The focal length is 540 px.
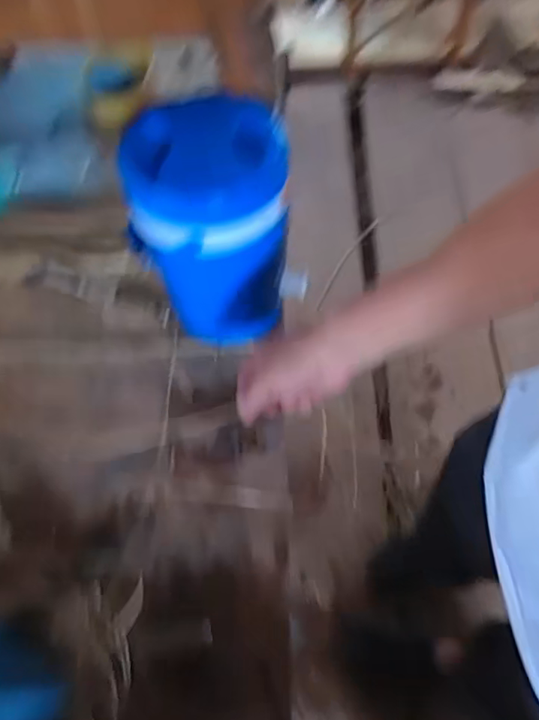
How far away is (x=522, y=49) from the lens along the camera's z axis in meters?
1.750

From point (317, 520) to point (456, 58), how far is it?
163.8 cm

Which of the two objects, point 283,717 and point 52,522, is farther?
point 52,522

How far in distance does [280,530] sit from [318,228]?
1.417m

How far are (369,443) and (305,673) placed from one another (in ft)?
1.625

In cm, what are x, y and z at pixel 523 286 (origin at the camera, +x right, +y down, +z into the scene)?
(18.8, -5.4, 39.8)

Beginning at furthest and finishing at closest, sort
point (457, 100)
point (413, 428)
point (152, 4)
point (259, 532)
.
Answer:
1. point (457, 100)
2. point (413, 428)
3. point (259, 532)
4. point (152, 4)

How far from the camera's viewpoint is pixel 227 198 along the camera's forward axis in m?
0.523

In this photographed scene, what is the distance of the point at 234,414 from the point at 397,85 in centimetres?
168.4

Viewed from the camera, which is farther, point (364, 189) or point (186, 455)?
point (364, 189)

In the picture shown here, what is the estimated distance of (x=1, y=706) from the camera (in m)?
0.442

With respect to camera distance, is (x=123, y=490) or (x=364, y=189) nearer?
(x=123, y=490)

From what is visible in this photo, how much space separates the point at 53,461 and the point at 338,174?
150.0 centimetres

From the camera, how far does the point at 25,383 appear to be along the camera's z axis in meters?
0.706

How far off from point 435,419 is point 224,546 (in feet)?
3.157

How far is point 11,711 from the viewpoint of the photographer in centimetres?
44.3

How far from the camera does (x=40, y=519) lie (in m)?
0.598

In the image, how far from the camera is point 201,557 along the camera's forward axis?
584 mm

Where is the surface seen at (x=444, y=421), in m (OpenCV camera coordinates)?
(0.461, 0.161, 1.412)

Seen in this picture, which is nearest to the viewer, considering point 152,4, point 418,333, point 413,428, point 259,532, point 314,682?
point 418,333

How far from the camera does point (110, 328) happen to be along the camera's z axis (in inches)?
28.31

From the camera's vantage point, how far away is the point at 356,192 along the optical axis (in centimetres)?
185.1

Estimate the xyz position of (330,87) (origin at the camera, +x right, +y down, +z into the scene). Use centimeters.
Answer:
(21.3, -94.6, 186.7)
